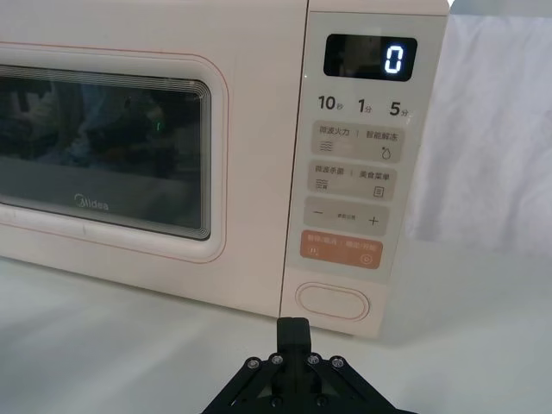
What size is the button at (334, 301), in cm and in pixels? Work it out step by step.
Real size ≈ 5.7 cm
Edges: (295, 294), (369, 308)
Size in pixels = √((369 − 295)² + (308 − 294)²) = 75 px
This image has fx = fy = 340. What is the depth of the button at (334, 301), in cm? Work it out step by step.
Distance from the camera = focal length × real size ÷ size in pixels = 340 × 5.7 ÷ 75 = 25.8 cm
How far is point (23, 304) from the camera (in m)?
0.295
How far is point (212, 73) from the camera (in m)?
0.227
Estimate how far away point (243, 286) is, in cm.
28.0
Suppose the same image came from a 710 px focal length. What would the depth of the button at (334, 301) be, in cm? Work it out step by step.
Distance from the camera = focal length × real size ÷ size in pixels = 710 × 5.7 ÷ 75 = 54.0 cm
